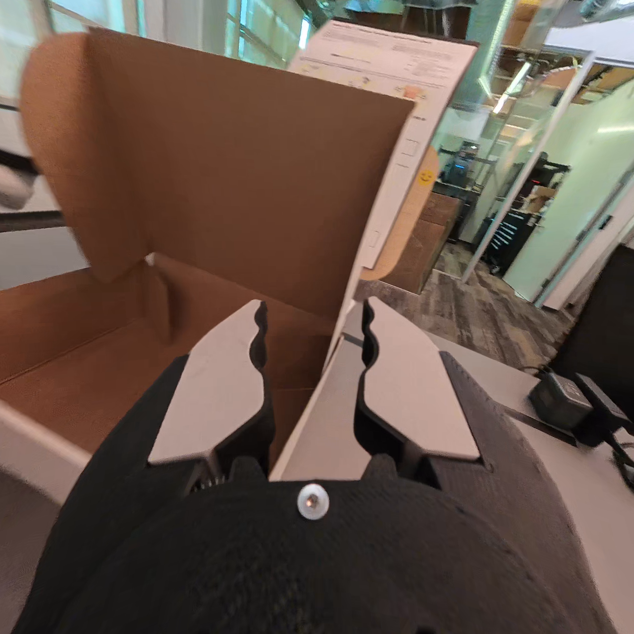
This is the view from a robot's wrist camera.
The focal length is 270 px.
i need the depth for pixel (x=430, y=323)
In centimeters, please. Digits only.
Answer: 233.8
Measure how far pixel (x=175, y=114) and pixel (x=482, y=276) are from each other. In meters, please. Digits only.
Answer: 4.858
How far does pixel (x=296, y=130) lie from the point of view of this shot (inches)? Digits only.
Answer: 9.2
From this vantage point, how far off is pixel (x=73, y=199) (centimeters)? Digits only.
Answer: 26.4
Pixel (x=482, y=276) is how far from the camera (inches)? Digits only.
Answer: 166.3
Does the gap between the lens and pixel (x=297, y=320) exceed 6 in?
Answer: Yes
